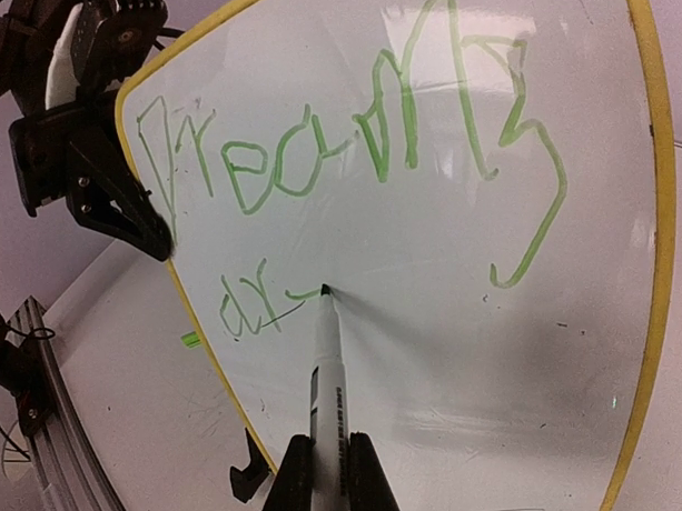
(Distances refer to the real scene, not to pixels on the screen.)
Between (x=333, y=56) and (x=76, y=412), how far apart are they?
1.622 ft

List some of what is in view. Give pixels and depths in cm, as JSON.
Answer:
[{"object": "board", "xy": [463, 366], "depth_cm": 12.2}, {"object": "white marker", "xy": [329, 377], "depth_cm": 10.3}]

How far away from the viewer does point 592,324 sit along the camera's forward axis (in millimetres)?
92

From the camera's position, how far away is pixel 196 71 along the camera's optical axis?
124 mm

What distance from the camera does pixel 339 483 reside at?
75mm

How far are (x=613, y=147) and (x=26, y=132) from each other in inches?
9.34

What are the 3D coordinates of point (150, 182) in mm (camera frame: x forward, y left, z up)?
(166, 91, 35)

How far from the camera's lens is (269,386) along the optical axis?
7.45 inches

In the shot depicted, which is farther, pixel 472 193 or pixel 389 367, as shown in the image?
pixel 389 367

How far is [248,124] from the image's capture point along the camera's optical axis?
0.408 feet

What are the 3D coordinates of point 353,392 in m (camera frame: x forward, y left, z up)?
(0.158, -0.005, -0.059)

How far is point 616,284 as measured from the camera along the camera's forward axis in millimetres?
84

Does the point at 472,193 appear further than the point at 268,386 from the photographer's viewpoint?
No

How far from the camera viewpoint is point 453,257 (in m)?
0.108

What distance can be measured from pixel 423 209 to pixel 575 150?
45 mm

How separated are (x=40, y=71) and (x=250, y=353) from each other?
0.225m

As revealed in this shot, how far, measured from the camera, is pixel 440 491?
0.526 ft

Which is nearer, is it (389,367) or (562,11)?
(562,11)
